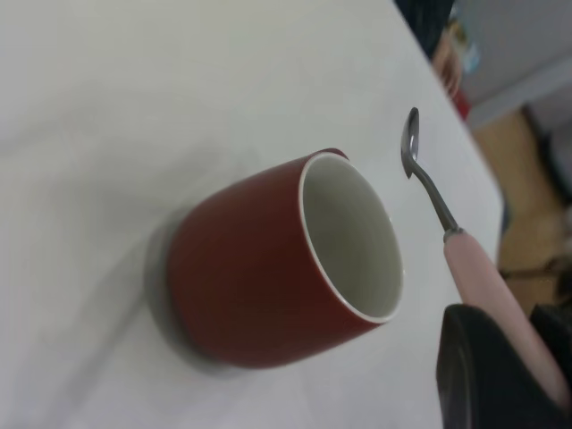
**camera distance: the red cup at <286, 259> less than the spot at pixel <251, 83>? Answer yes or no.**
yes

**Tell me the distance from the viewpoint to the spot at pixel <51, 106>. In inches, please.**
Seen from the camera, the spot at pixel <51, 106> lies at a depth of 10.0 inches.

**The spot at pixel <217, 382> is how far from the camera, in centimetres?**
The z-distance from the camera to the spot at pixel <217, 382> is 27.0 centimetres.

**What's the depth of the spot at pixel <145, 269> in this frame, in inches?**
The z-distance from the camera to the spot at pixel <145, 269> is 10.2 inches.

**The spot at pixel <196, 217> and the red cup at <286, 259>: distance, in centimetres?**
The distance from the spot at pixel <196, 217> to the red cup at <286, 259> is 5.9 centimetres.

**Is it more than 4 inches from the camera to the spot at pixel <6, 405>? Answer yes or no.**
yes

